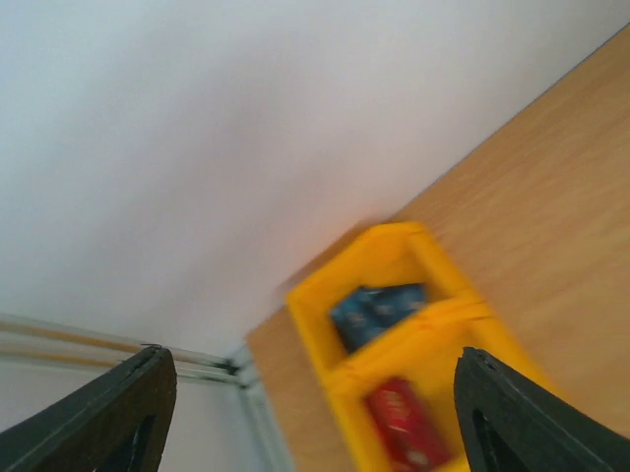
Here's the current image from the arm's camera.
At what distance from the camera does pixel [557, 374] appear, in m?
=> 0.362 m
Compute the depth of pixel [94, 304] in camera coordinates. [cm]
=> 39.4 cm
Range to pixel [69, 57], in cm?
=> 23.7 cm
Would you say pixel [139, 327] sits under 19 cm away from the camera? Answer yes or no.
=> no
